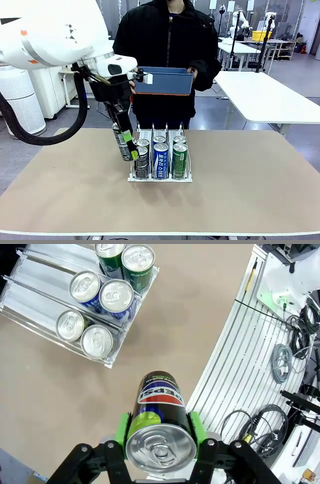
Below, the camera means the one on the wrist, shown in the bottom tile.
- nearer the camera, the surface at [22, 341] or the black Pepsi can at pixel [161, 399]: the black Pepsi can at pixel [161, 399]
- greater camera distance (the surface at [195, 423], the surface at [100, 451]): the surface at [195, 423]
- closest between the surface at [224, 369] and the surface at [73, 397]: the surface at [73, 397]
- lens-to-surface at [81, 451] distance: 93 millimeters
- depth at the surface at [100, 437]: 412 millimeters
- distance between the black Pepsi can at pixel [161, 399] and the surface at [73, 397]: 333 millimeters
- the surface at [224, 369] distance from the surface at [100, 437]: 433 millimeters
